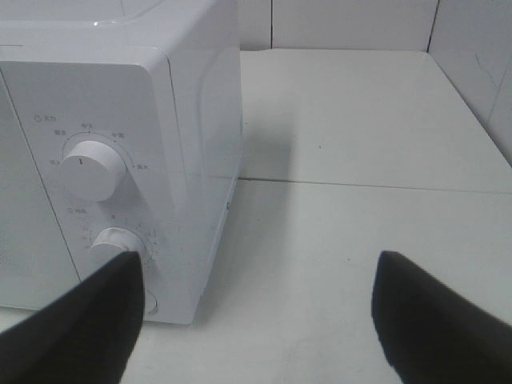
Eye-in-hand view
To grasp the round button at (93, 170), the jaws have to slide left.
The gripper's remaining advance to be level with the round button at (93, 170) is 14.1 centimetres.
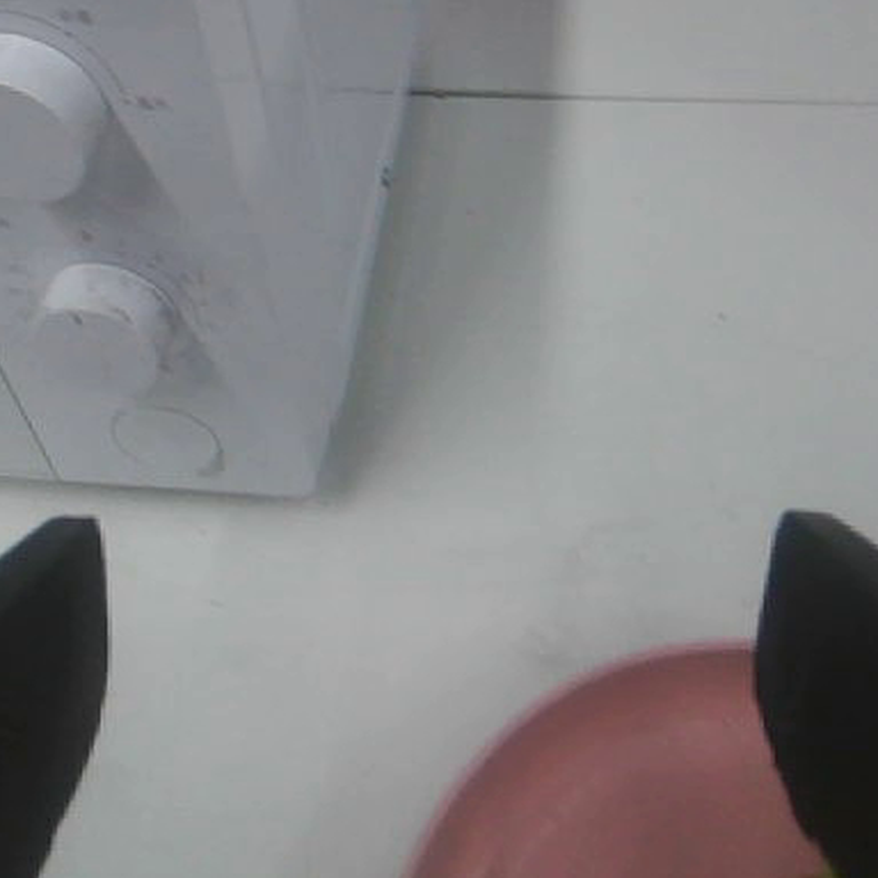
To grasp the pink round plate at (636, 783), the jaws have to slide right.
The gripper's remaining advance to be level with the pink round plate is 16.2 centimetres.
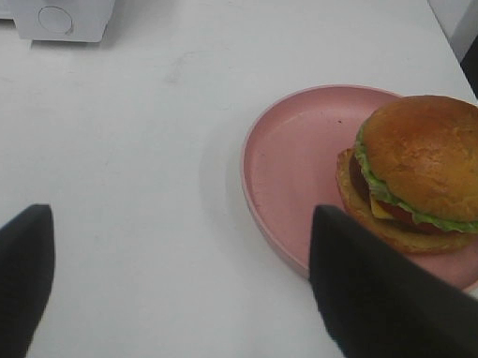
To grasp the round button at (55, 20), the jaws have to slide left.
The gripper's remaining advance to be level with the round button at (55, 20) is 40.7 centimetres.
